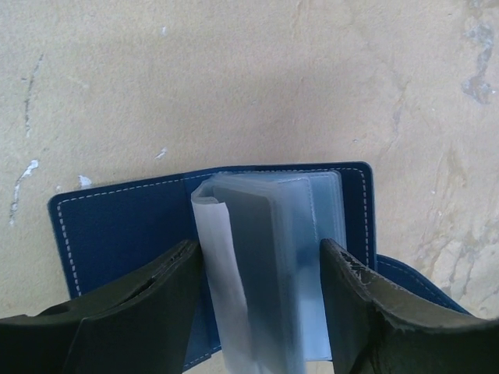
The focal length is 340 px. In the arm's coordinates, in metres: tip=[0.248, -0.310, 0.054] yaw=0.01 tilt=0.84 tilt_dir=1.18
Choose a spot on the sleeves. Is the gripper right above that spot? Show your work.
Sleeves: pixel (258, 261)
Spot straight below the gripper: (259, 246)
Error right in the picture ≈ -0.006 m
Error up in the picture ≈ -0.002 m
Picture right, in the arm's axes = (cos(yaw), sin(yaw)) = (cos(0.01), sin(0.01)) = (1.000, 0.010)
Picture up, in the arm's axes = (-sin(yaw), cos(yaw)) = (-0.010, 1.000)
Move = error right × picture right + error up × picture up = -0.006 × (1.000, 0.010) + (-0.002) × (-0.010, 1.000) = (-0.006, -0.002) m
Goal = tip + move = (0.248, -0.310) + (-0.006, -0.002) = (0.242, -0.312) m
Distance to move = √((-0.006)² + (-0.002)²) = 0.006 m
Lined up (within 0.02 m)? 0.006 < 0.02, so yes
